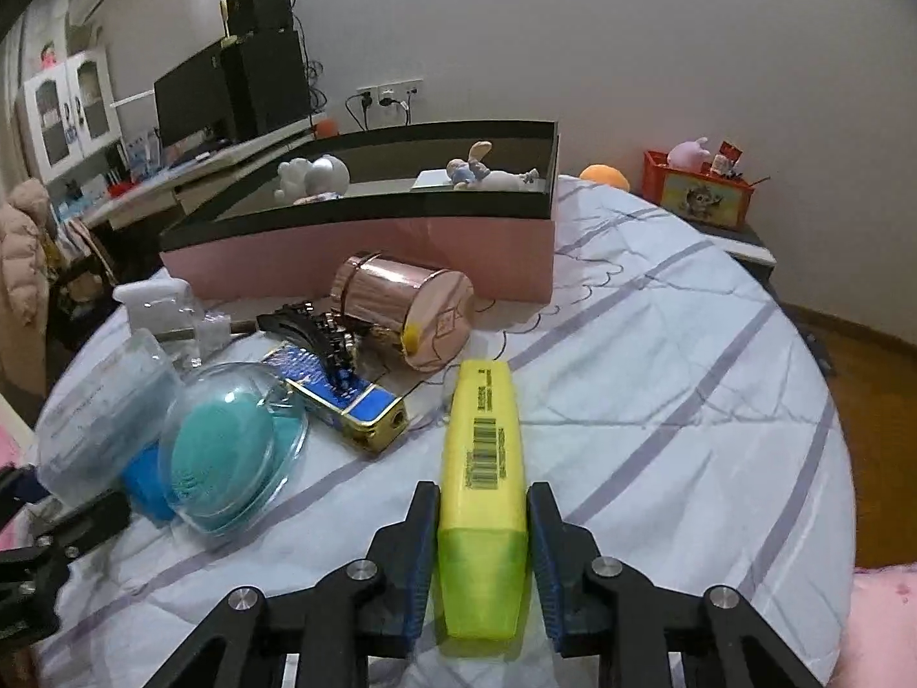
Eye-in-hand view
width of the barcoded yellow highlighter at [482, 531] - 2.3 centimeters
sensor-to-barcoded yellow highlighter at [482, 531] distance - 10.0 centimeters
